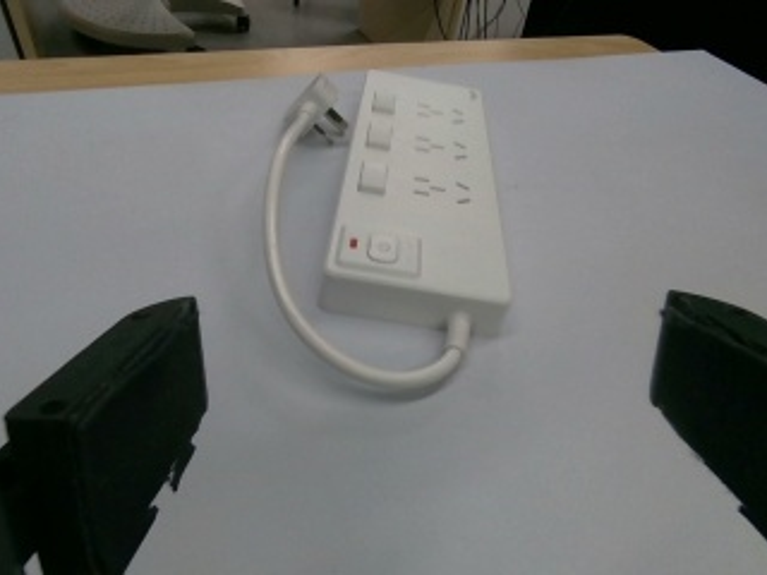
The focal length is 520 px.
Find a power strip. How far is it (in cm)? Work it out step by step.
Location: (420, 197)
Edge pixels: (342, 189), (500, 215)
Size in pixels = √((500 − 342)² + (215 − 189)²) = 160 px
Physical size ≈ 8.5 cm
Depth = focal length × physical size ÷ size in pixels = 520 × 8.5 ÷ 160 = 27.6 cm
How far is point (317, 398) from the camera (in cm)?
21.1
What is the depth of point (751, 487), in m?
0.07
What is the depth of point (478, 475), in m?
0.20
